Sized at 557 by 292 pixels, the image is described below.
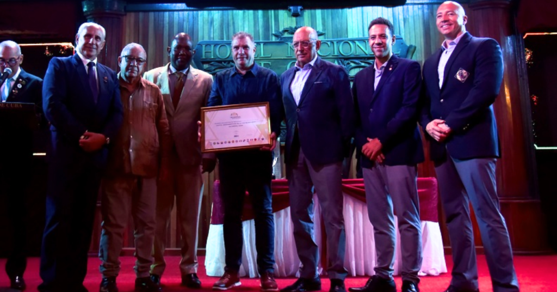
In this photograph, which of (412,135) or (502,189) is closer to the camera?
(412,135)

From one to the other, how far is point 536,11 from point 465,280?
3.41 m

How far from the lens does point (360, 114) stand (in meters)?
2.75

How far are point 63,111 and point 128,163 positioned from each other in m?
0.47

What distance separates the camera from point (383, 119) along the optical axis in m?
2.59

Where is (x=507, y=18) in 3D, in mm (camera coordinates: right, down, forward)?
(2408, -1334, 4711)

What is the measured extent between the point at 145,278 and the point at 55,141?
98 centimetres

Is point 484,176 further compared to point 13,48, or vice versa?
point 13,48

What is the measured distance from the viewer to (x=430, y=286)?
287 cm

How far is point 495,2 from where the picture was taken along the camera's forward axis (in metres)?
4.69

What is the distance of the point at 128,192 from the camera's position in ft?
9.21

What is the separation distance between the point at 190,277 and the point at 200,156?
804mm

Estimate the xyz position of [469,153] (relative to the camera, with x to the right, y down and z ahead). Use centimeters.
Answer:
(99, 4, 232)

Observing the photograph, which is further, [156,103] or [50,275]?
[156,103]

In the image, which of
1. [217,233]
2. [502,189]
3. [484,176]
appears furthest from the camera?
[502,189]

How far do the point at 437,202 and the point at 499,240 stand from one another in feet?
3.93

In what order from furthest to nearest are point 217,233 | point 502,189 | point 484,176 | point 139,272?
point 502,189 → point 217,233 → point 139,272 → point 484,176

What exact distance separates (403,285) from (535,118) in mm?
3393

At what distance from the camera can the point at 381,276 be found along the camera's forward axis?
2.53 m

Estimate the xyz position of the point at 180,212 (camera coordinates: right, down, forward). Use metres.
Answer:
(-0.68, 0.46, 3.09)

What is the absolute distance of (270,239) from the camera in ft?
9.23

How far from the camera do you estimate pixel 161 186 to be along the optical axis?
3061mm

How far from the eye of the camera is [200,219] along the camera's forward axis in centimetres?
467
